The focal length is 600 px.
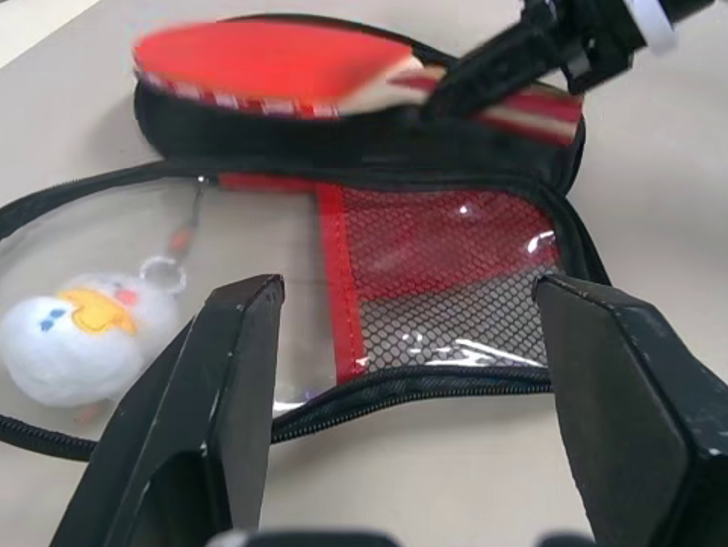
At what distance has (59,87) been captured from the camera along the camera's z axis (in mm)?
411

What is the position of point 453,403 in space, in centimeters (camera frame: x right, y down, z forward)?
(3.4, 5.1, 23.6)

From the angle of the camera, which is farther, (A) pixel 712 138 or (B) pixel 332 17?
(B) pixel 332 17

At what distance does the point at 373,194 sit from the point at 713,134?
20.5 centimetres

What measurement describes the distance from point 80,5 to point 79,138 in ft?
0.710

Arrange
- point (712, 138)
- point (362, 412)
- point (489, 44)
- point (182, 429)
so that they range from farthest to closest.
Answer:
point (712, 138)
point (489, 44)
point (362, 412)
point (182, 429)

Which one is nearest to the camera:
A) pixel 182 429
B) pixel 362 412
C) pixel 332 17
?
pixel 182 429

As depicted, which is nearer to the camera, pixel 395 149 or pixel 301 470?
pixel 301 470

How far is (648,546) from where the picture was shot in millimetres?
69

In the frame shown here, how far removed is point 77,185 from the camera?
295 millimetres

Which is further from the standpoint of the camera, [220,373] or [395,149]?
[395,149]

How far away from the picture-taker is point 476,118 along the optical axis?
29.3 cm

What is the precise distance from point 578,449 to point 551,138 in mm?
237

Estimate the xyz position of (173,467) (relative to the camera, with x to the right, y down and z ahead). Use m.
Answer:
(-0.020, 0.020, 0.062)

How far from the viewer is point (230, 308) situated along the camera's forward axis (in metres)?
0.080

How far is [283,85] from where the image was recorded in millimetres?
296

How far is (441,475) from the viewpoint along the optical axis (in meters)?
0.216

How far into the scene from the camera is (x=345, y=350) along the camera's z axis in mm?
226

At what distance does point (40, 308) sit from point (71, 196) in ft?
0.380

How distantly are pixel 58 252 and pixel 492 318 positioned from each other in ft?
0.704

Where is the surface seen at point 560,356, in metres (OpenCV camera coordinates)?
(0.032, 0.013, 0.097)

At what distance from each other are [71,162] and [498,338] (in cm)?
26.6

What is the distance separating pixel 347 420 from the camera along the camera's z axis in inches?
8.28
